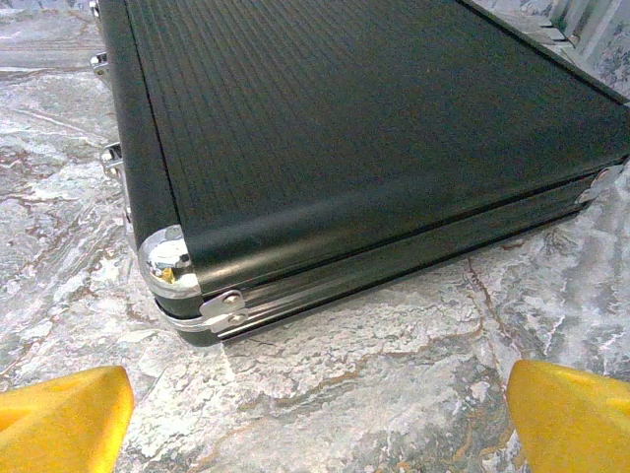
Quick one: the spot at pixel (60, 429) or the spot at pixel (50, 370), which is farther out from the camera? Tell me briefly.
the spot at pixel (50, 370)
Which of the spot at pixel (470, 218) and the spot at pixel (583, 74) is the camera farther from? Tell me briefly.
Probably the spot at pixel (583, 74).
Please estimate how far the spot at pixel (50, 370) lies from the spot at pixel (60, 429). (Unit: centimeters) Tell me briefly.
Roughly 10.5 cm in a straight line.
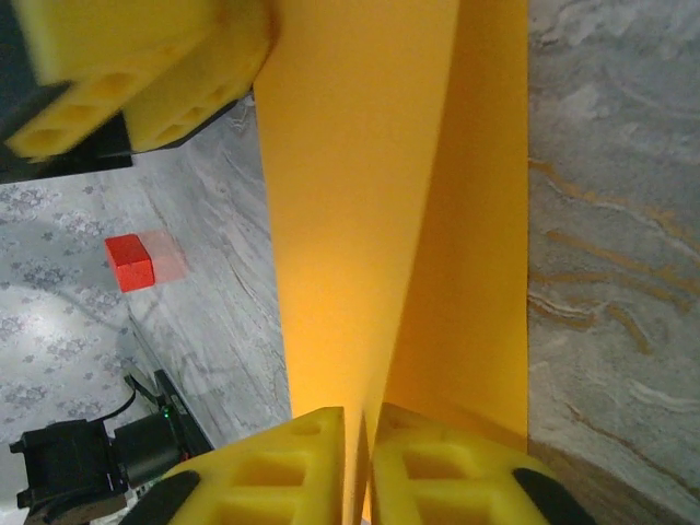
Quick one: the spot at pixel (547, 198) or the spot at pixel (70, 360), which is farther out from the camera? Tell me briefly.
the spot at pixel (70, 360)
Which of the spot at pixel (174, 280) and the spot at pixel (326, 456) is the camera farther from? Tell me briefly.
Probably the spot at pixel (174, 280).
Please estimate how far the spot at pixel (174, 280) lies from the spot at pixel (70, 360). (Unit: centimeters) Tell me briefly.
Roughly 46.0 cm in a straight line.
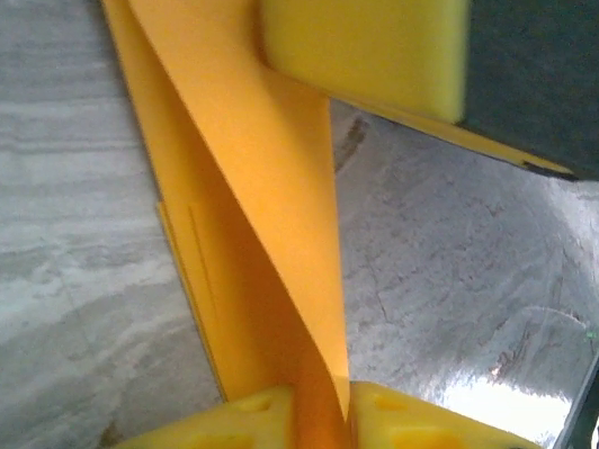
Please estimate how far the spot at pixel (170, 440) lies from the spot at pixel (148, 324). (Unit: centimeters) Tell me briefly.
Roughly 2.0 cm in a straight line.
